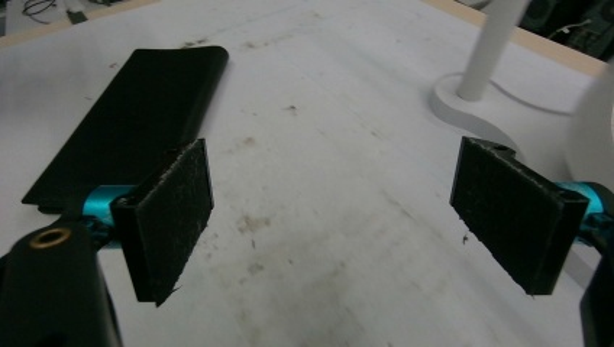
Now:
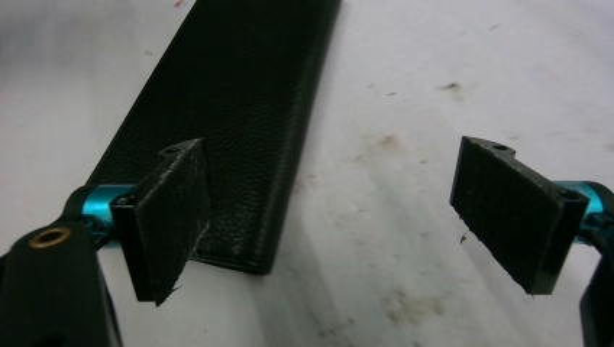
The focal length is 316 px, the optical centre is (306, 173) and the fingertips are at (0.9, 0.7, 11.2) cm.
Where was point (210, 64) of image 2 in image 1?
[132, 101]
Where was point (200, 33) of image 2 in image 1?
[126, 83]
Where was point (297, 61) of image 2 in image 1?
[191, 96]
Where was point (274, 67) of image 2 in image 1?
[176, 100]
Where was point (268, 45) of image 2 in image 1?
[173, 88]
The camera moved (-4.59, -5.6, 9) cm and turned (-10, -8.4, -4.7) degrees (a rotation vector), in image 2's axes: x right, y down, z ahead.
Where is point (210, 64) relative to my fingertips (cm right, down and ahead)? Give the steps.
In image 1: (132, 101)
Lens distortion: small
Corrected for the turn = (132, 101) rotated by (10, 8.4, 4.7) degrees = (189, 35)
Disparity in y = 35 - 64 = -29 px
Pixels from centre = 35 - 173 = -138 px
Depth = (focal length * move down - pixels from centre * move ahead) / disparity = (316 * (-5.6) - (-138) * 9) / (-29) = (-1769.6 - (-1242)) / (-29) = -527.6 / (-29) = 18.2 cm
Right of the camera = (x - centre x) * depth / focal length = (210 - 306) * 18.2 / 316 = -5.5 cm
Down from the camera = (y - centre y) * depth / focal length = (64 - 173) * 18.2 / 316 = -6.3 cm
From the fingertips = (right, down, depth) - fingertips = (-5.5, -6.3, 18.2) - (0.9, 0.7, 11.2) = (-6.4, -7.0, 7.0) cm
Between the fingers? no
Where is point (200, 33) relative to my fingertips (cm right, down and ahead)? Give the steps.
In image 1: (126, 83)
Lens distortion: small
Corrected for the turn = (126, 83) rotated by (10, 8.4, 4.7) degrees = (183, 15)
Disparity in y = 15 - 33 = -18 px
Pixels from centre = 15 - 173 = -158 px
Depth = (focal length * move down - pixels from centre * move ahead) / disparity = (316 * (-5.6) - (-158) * 9) / (-18) = (-1769.6 - (-1422)) / (-18) = -347.6 / (-18) = 19.3 cm
Right of the camera = (x - centre x) * depth / focal length = (200 - 306) * 19.3 / 316 = -6.5 cm
Down from the camera = (y - centre y) * depth / focal length = (33 - 173) * 19.3 / 316 = -8.6 cm
From the fingertips = (right, down, depth) - fingertips = (-6.5, -8.6, 19.3) - (0.9, 0.7, 11.2) = (-7.4, -9.3, 8.1) cm
Between the fingers? no
